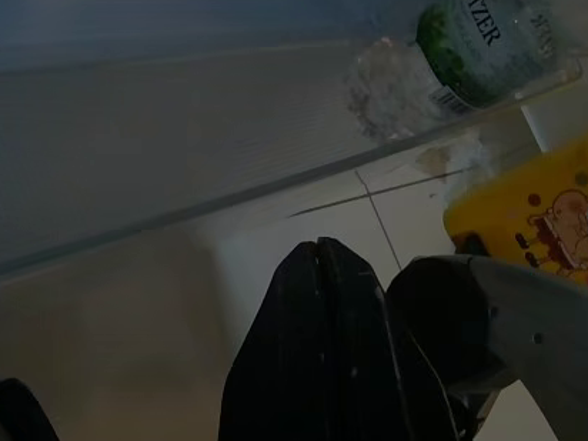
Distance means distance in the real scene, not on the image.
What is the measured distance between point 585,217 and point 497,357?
43.4 centimetres

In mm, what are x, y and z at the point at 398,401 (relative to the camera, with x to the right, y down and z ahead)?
(12, 21, 68)

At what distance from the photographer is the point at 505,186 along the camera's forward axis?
0.740 meters

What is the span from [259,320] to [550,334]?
9.40 inches

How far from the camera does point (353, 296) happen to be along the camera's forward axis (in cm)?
8.1

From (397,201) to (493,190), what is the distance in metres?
0.125

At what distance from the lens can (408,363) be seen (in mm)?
74

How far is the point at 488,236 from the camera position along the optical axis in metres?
0.776

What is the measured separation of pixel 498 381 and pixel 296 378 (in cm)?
28.3

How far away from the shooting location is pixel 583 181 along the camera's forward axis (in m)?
0.659

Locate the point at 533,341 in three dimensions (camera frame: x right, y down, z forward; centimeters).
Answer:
(11.9, 6.0, 28.7)

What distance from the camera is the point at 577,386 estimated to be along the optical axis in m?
0.262

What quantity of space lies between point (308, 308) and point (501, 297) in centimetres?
25.8

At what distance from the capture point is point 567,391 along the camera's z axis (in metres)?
0.266

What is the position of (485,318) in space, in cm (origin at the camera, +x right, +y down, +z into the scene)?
(10.6, 5.4, 31.8)

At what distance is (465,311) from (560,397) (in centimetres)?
7.3

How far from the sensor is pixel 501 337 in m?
0.307

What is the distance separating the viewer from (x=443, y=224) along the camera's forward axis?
805mm
